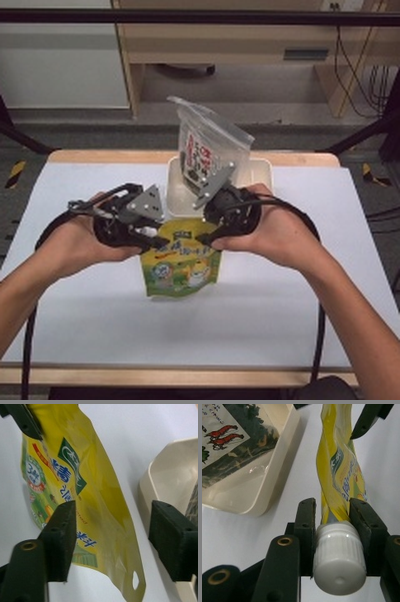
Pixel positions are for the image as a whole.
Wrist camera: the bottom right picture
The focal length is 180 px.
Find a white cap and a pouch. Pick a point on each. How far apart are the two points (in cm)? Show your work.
White cap: pixel (338, 556), depth ~ 7.2 cm
Pouch: pixel (340, 482), depth ~ 10.6 cm
Offset across the image ~ 3.4 cm
Depth offset = 10.6 - 7.2 = 3.4 cm
Distance = sqrt(offset across the image**2 + depth offset**2) = sqrt(3.4**2 + 3.4**2) = 4.8 cm
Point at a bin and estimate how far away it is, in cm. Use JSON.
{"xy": [258, 496], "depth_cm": 25.5}
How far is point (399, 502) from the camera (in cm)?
25.6
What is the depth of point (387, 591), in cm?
6.6
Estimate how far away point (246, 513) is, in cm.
25.2
